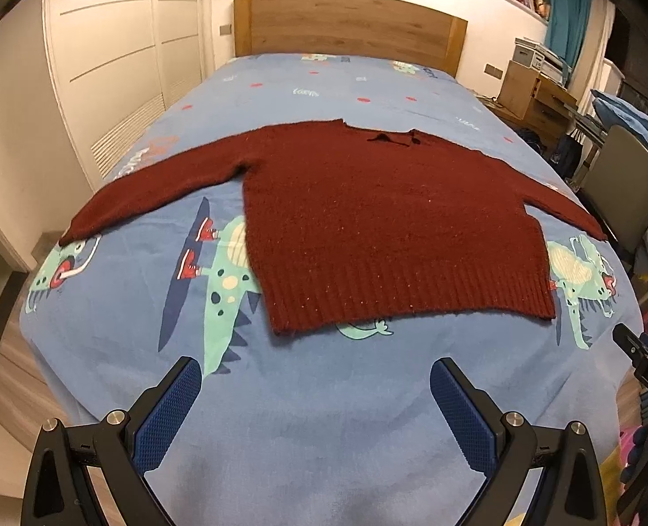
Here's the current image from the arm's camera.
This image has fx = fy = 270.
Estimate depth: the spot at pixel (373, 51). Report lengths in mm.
1382 mm
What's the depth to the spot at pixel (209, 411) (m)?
0.193 m
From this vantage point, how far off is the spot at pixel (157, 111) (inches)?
41.7 in
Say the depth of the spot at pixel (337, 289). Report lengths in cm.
27.0 cm
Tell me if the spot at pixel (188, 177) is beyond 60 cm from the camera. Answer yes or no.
no
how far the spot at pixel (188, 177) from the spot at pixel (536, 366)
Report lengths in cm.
55.6 cm
